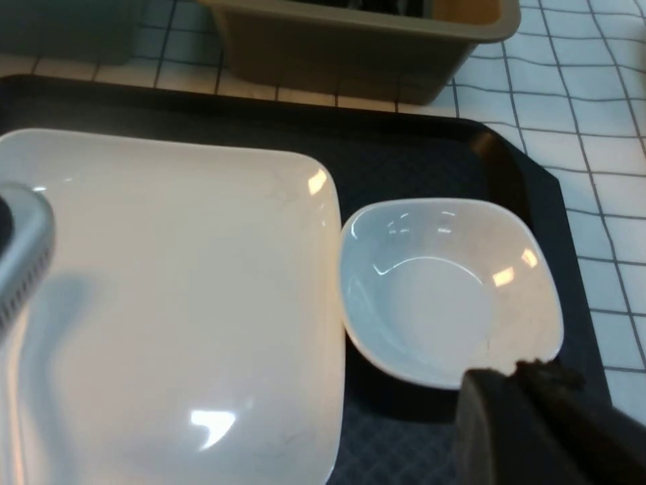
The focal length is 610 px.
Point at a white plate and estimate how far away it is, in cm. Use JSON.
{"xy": [180, 283], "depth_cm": 38.1}
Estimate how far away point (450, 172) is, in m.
0.452
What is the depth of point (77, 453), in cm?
32.4
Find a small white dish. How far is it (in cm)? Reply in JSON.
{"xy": [436, 297], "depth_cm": 38.0}
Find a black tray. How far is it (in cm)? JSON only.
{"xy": [396, 149], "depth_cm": 46.1}
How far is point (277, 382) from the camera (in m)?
0.349
